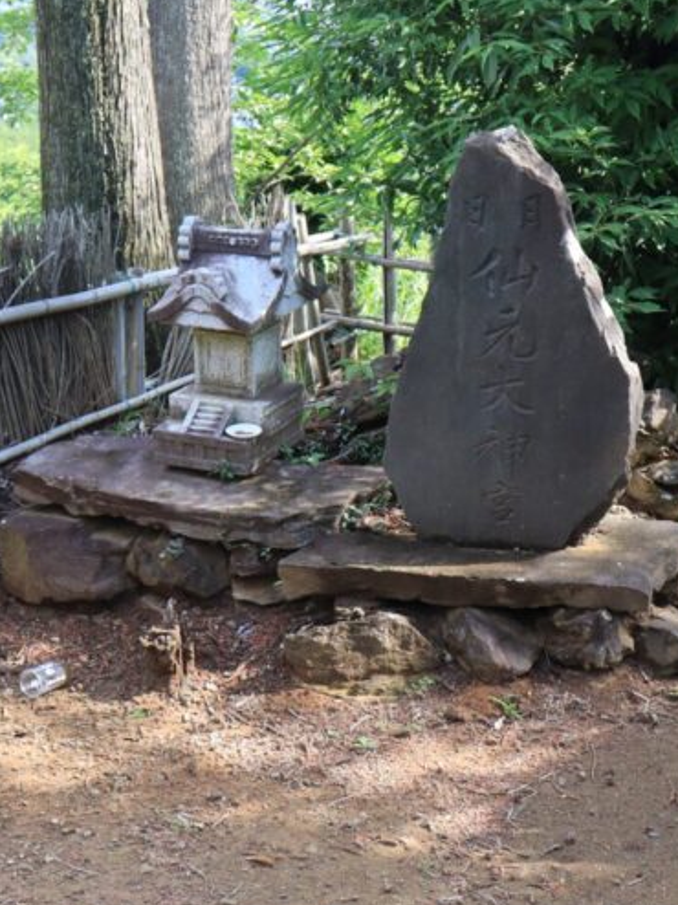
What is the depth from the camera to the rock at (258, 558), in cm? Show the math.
Opposite edges: (228, 555), (282, 555)
Physical span across the line of sight ≈ 21.2 cm
Apparent span = 282 - 228 = 54 px
Focal length ≈ 1460 px
Depth = focal length × physical span / apparent span = 1460 × 21.2 / 54 = 573.2 cm
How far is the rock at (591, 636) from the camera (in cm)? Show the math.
Opposite edges: (539, 637), (633, 641)
Physical span across the line of sight ≈ 34.0 cm
Apparent span = √((633 - 539)² + (641 - 637)²) = 94 px
Depth = focal length × physical span / apparent span = 1460 × 34.0 / 94 = 528.1 cm
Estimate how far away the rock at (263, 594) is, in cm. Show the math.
Opposite edges: (230, 594), (285, 594)
Physical span across the line of sight ≈ 21.4 cm
Apparent span = 285 - 230 = 55 px
Depth = focal length × physical span / apparent span = 1460 × 21.4 / 55 = 568.1 cm
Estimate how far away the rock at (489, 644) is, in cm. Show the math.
Opposite edges: (437, 632), (540, 654)
Physical span across the line of sight ≈ 38.1 cm
Apparent span = √((540 - 437)² + (654 - 632)²) = 105 px
Depth = focal length × physical span / apparent span = 1460 × 38.1 / 105 = 529.8 cm
